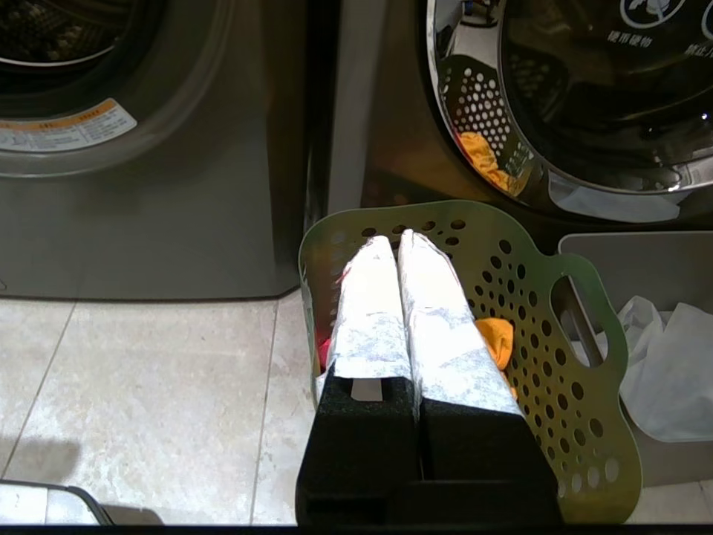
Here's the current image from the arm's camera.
pixel column 186, row 81 depth from viewpoint:
521 mm
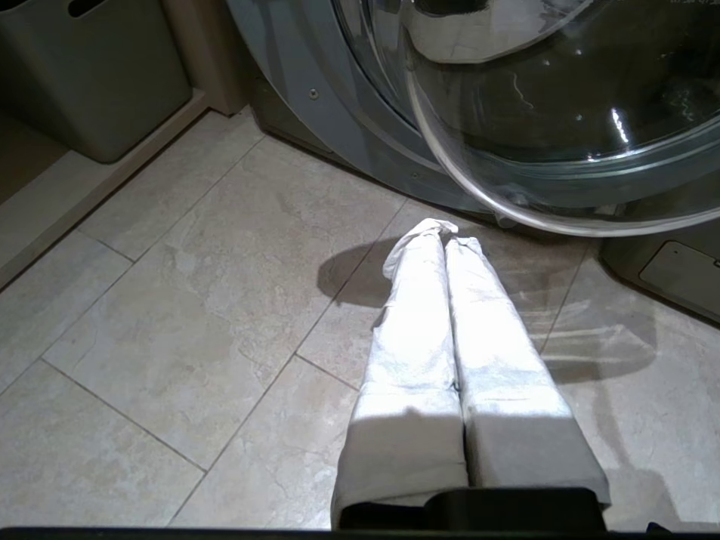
pixel column 276, row 522 depth from viewpoint:
671 mm
